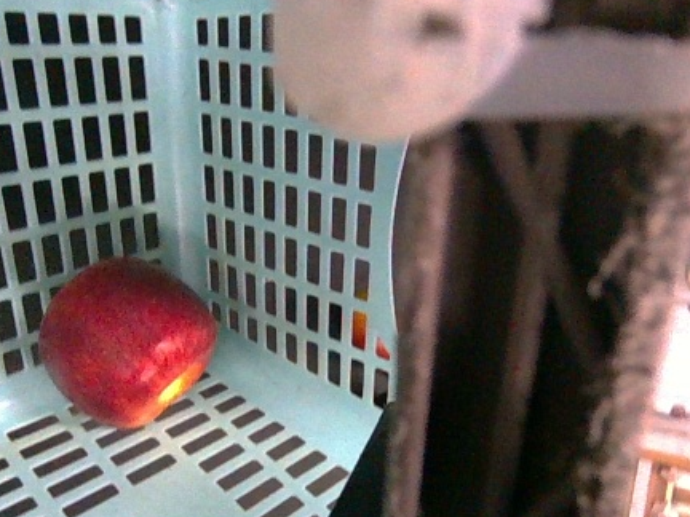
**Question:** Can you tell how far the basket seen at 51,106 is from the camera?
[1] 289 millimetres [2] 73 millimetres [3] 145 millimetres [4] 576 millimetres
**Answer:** [1] 289 millimetres

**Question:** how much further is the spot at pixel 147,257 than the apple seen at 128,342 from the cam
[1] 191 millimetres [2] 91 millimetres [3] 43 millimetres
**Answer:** [2] 91 millimetres

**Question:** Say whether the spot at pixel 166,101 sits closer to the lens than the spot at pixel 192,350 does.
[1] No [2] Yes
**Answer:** [1] No

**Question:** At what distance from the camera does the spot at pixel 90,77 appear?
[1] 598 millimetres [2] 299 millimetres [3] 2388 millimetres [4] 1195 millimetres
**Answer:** [2] 299 millimetres

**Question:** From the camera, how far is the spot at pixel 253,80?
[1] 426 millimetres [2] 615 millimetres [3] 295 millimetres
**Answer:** [3] 295 millimetres

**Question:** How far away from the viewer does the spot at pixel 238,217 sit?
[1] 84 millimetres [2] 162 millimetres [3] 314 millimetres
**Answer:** [3] 314 millimetres

